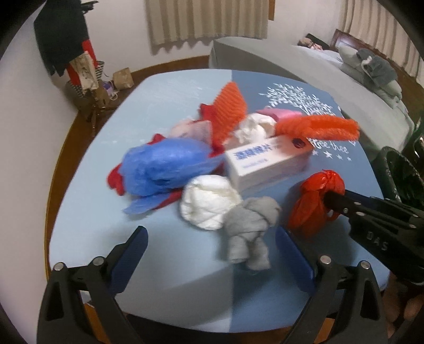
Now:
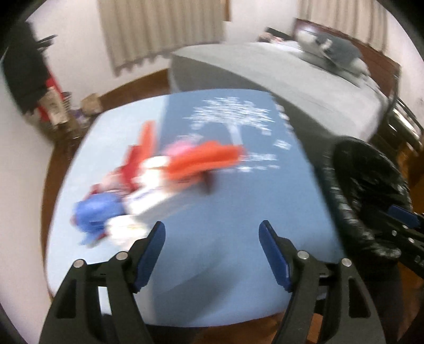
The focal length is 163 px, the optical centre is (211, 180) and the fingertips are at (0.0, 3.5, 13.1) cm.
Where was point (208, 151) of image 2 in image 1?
[337, 118]
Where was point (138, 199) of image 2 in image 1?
[242, 155]
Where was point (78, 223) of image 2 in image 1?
[129, 180]
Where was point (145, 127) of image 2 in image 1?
[230, 87]
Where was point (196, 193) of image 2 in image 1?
[298, 165]
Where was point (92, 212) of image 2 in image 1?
[167, 162]
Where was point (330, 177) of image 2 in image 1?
[391, 180]
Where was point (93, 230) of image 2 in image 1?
[150, 194]
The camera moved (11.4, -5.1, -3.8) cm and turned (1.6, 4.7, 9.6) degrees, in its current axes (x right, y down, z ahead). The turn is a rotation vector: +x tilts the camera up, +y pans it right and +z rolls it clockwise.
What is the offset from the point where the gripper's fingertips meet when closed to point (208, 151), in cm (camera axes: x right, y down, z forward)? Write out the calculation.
Match in image 1: (337, 118)
Lens distortion: too large to triangulate
Estimated depth: about 17.8 cm
Right of the camera = (x - centre x) * depth / focal length = (208 - 211) * 17.8 / 163 = -0.3 cm
Down from the camera = (y - centre y) * depth / focal length = (151 - 180) * 17.8 / 163 = -3.2 cm
Offset = (right, down, depth) - fingertips = (-0.3, -3.2, 17.8) - (0.0, 3.5, 13.1) = (-0.3, -6.7, 4.7) cm
Would the fingertips close on that exact spot? no
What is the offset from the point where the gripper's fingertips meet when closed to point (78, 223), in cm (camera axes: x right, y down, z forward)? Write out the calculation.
Match in image 1: (129, 180)
Lens distortion: too large to triangulate
Estimated depth: about 17.7 cm
Right of the camera: about -20.1 cm
Down from the camera: about 6.5 cm
Offset = (right, down, depth) - fingertips = (-20.1, 6.5, 17.7) - (0.0, 3.5, 13.1) = (-20.1, 3.0, 4.6) cm
Would the fingertips close on that exact spot? no
